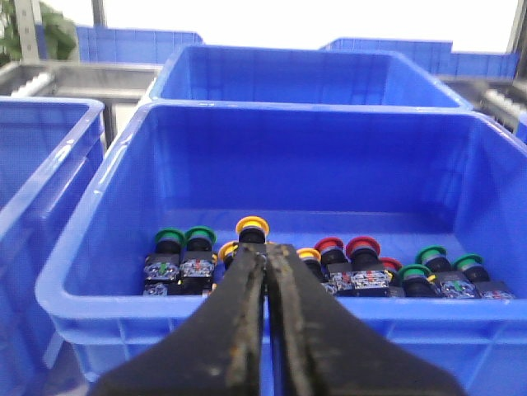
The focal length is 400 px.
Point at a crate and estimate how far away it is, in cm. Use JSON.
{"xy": [198, 72], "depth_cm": 77.2}
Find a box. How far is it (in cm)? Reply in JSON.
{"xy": [414, 181], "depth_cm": 56.3}
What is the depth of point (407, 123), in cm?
51.6
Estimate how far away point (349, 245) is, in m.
0.464
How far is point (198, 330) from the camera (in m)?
0.070
